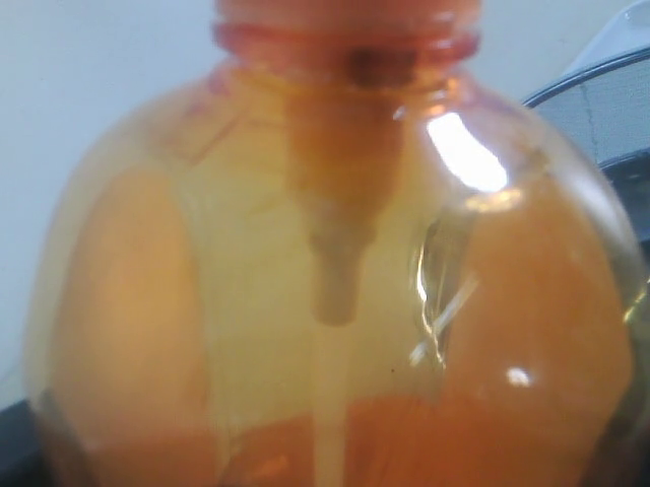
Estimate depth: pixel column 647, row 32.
15.0 in
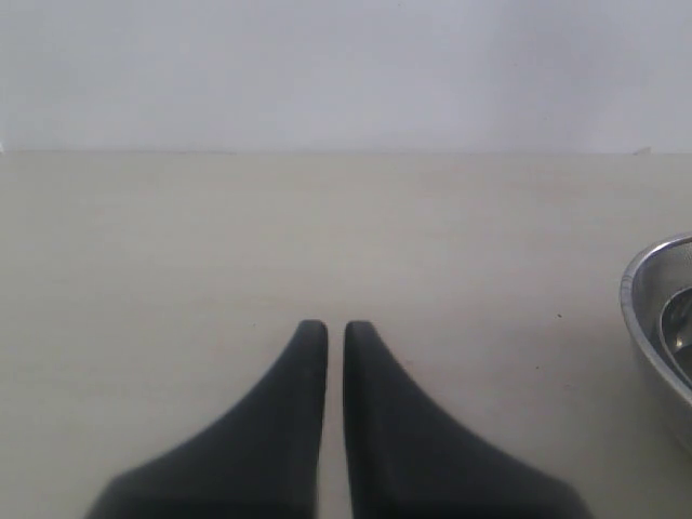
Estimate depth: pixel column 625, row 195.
22.9 in
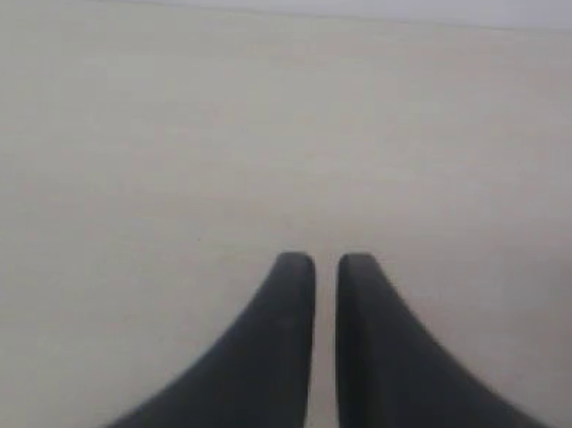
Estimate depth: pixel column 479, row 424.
2.7 in
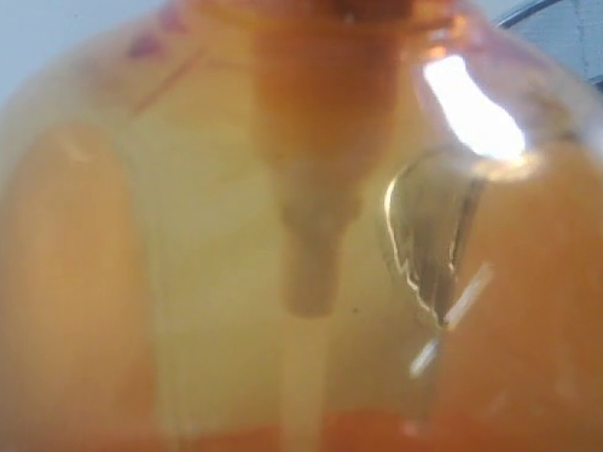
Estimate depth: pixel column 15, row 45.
17.3 in
